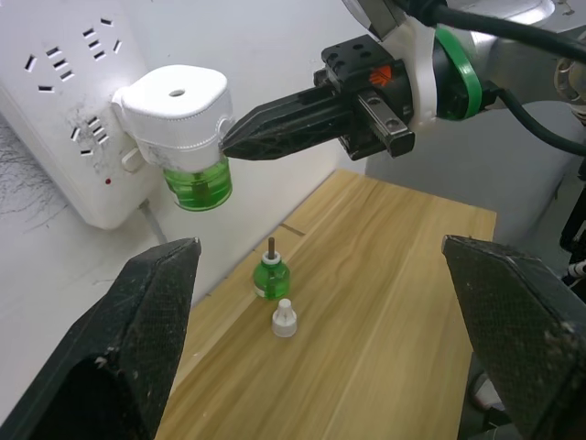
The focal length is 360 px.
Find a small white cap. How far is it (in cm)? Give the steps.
Pixel: (285, 318)
Opposite edges: (272, 318), (297, 318)
Size in the image = 297 - 272 = 25 px
Actual size ~ 2.7 cm
Distance = focal length * actual size / size in the image = 360 * 2.7 / 25 = 38.9 cm
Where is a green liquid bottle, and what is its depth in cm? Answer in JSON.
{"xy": [200, 183], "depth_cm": 22.7}
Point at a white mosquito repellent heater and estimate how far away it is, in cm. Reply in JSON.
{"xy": [174, 105], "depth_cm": 19.7}
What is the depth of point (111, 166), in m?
0.23
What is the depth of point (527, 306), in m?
0.07
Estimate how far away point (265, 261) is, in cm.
41.4
